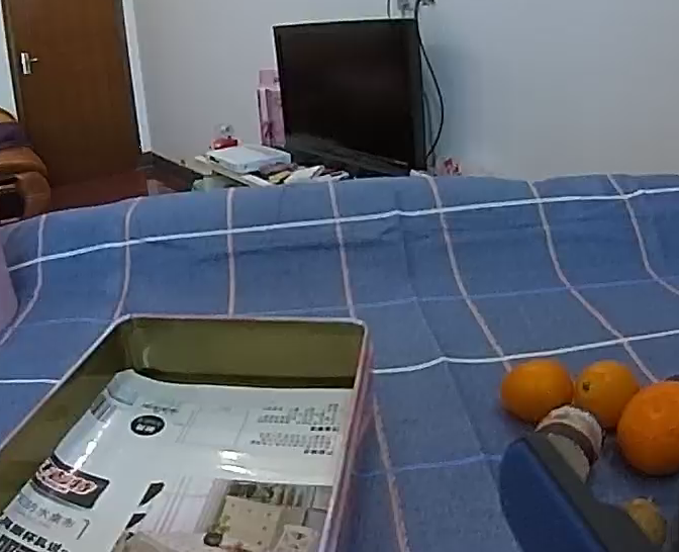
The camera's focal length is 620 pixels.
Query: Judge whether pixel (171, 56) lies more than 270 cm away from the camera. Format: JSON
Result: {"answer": true}
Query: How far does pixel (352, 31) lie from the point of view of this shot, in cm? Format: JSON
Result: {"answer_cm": 182.5}
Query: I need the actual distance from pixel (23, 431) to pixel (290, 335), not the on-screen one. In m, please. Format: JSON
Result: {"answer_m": 0.154}
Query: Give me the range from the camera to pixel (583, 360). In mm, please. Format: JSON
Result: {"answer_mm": 373}
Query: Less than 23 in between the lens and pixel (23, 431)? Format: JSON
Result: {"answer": true}
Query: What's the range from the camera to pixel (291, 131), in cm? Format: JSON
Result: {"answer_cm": 228.5}
